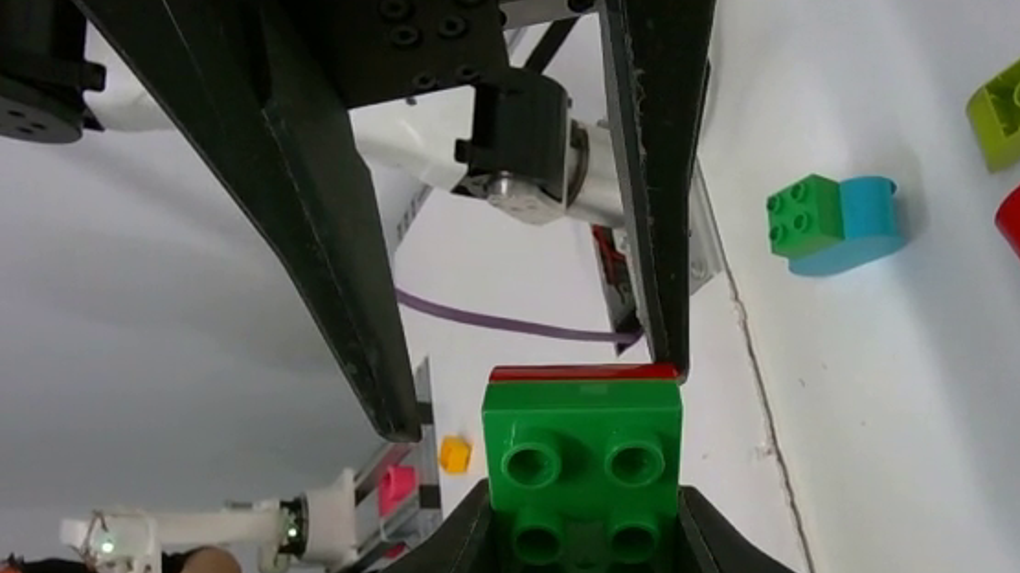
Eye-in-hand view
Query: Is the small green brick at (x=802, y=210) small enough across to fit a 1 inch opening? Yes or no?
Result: no
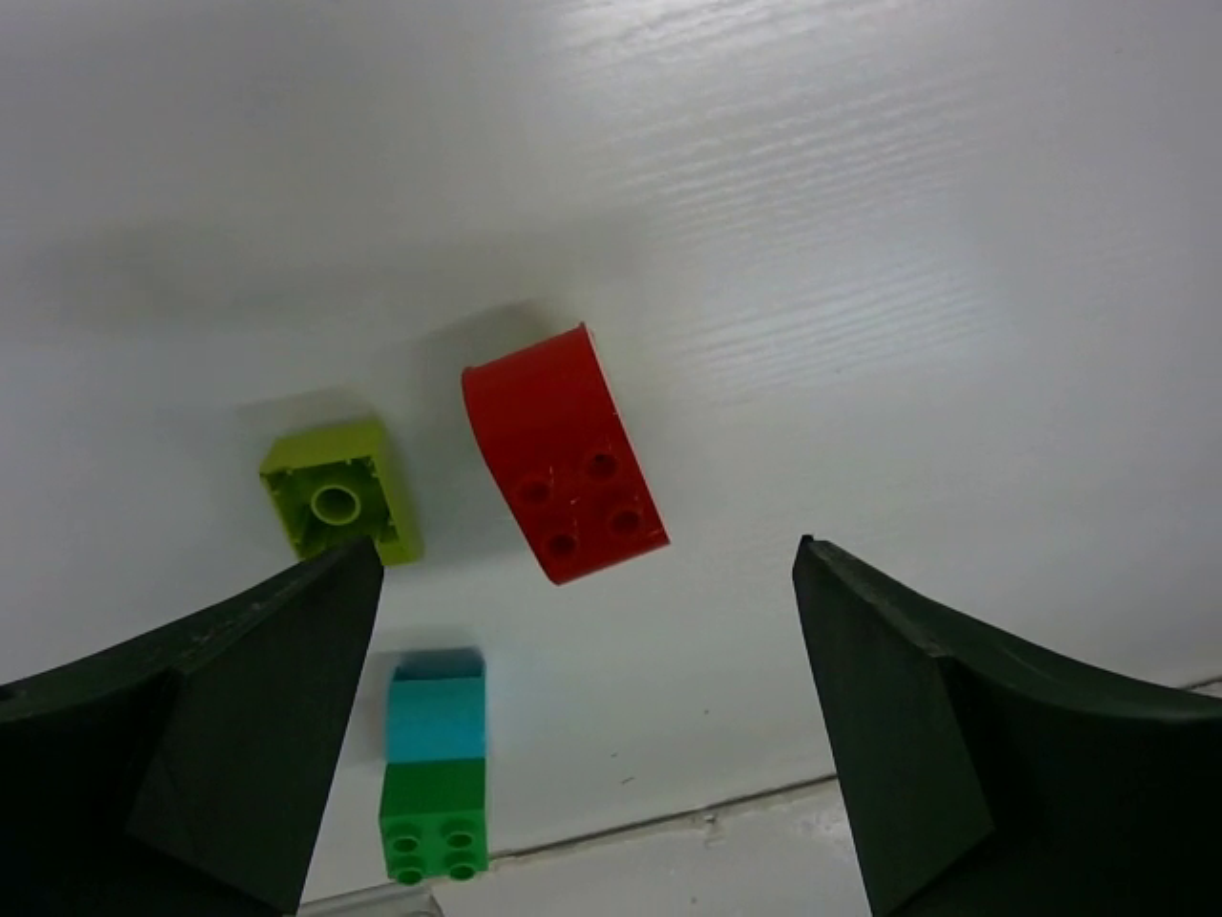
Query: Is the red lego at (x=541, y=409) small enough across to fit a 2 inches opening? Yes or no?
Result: yes
